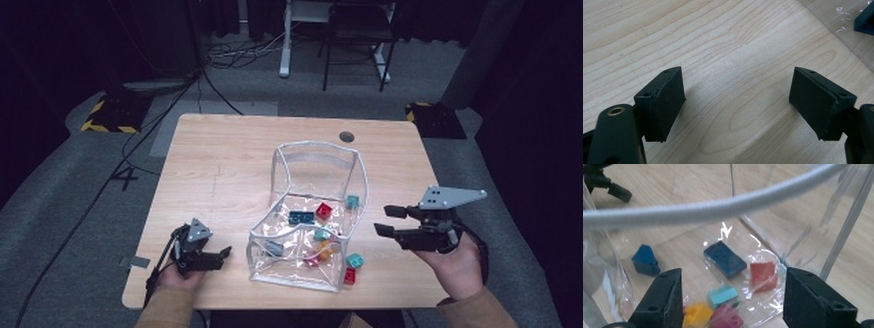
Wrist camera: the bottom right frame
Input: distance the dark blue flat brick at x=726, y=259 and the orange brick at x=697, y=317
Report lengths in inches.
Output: roughly 4.1 in
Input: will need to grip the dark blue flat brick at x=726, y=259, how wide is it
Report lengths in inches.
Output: roughly 1.2 in
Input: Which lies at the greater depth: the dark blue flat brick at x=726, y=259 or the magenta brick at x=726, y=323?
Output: the dark blue flat brick
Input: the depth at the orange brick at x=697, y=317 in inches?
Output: roughly 10.7 in
